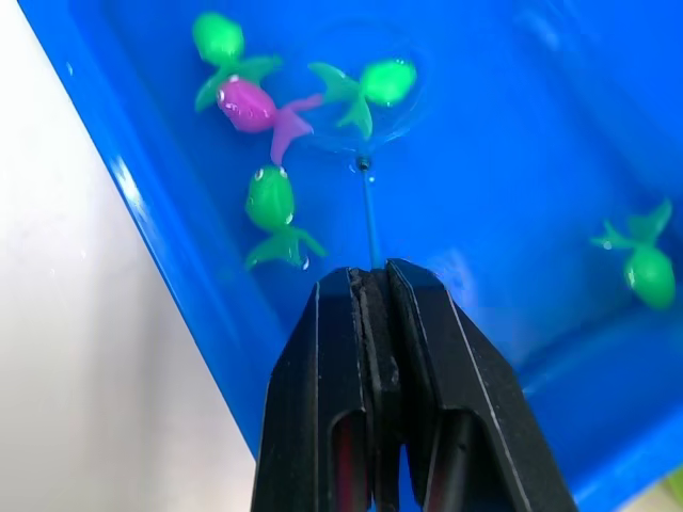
### Give me the depth of the point at <63, 74>. (in m) A rough figure will do.
About 0.11 metres from the camera.

### depth of the point at <415, 376>
(in m) A rough figure will do.
0.06 metres, roughly.

### Please verify whether the lens is less than 0.37 metres from the point at <583, 221>.
yes

### How much distance separates the camera from the point at <564, 44> (m)? A rough figure will do.
Looks like 0.18 metres.

### How far is the point at <45, 188> from me, looking through this camera (m)? A rough figure will do.
The point at <45, 188> sits about 0.17 metres away.

### I want to know how far the point at <548, 15> is from the camera. (in m) A rough figure will do.
About 0.18 metres.

### What's the camera's distance to the point at <427, 76> (m)? A rough figure will do.
0.17 metres.

